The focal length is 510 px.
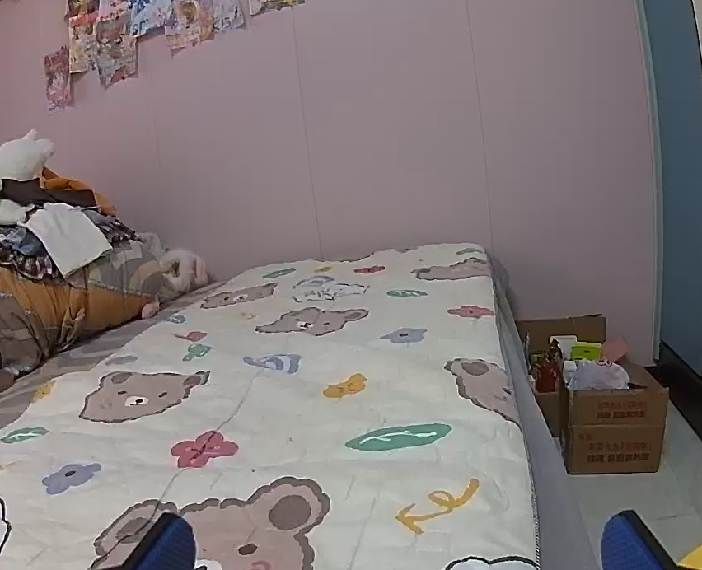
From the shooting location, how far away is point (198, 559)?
1.175 feet

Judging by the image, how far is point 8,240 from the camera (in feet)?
3.987

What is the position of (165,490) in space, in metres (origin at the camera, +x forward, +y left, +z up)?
(0.470, 0.198, -0.205)

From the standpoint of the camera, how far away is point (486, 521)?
0.351m

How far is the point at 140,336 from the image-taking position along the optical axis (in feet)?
3.849

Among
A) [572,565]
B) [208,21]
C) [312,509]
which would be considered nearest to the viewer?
[572,565]

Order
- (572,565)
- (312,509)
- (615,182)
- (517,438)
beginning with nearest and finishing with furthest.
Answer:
(572,565) → (312,509) → (517,438) → (615,182)

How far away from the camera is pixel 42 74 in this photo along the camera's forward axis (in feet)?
6.116

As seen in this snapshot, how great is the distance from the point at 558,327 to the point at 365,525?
4.952 feet

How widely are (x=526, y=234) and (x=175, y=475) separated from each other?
4.821 ft

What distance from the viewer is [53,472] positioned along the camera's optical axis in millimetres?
536

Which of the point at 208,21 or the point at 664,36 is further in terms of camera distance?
the point at 208,21

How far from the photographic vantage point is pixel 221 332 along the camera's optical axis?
1081 millimetres

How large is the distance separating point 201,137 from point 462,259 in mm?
1089

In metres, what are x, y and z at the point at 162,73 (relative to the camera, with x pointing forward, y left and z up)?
(1.779, 0.744, 0.851)

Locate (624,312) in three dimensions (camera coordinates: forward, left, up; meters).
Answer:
(1.656, -0.990, -0.073)

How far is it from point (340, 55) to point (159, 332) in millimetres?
1113

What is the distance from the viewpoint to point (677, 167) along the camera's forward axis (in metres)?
1.352

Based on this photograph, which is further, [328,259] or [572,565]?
[328,259]

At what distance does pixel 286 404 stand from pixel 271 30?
1513 mm

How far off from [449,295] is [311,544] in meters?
0.778

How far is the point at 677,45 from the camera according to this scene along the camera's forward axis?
118.7 centimetres
